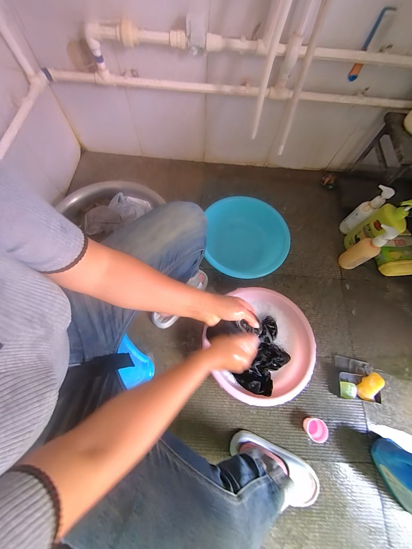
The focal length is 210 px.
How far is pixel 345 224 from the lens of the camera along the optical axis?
883 mm

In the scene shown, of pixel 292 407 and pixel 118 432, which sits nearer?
pixel 118 432

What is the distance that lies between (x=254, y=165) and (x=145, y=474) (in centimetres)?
114.6

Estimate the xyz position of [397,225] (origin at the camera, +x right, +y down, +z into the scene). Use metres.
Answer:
(0.631, -0.162, 0.701)

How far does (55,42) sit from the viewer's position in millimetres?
665

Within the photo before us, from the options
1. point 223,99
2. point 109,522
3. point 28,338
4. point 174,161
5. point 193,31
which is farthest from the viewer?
point 174,161

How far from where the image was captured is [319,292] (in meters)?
0.834

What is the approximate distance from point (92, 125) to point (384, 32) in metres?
1.080

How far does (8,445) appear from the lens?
6.32 inches

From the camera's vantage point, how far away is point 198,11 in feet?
1.841

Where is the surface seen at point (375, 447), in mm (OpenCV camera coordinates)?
(501, 511, 629)

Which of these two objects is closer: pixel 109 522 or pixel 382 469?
pixel 109 522

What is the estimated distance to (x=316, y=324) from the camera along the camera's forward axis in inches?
31.20

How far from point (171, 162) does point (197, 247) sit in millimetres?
799

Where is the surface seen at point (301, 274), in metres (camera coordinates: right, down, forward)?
(0.388, -0.001, 0.862)

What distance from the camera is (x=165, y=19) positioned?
60.1 cm

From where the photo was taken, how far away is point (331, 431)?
26.45 inches

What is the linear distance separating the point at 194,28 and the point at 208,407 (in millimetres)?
1109

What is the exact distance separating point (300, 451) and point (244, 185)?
1.035 m

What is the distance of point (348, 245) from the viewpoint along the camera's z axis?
2.900 ft

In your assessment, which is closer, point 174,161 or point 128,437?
point 128,437

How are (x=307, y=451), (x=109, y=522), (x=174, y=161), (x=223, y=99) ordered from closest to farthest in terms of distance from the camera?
(x=109, y=522) < (x=307, y=451) < (x=223, y=99) < (x=174, y=161)

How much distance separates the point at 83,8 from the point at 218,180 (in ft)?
2.163
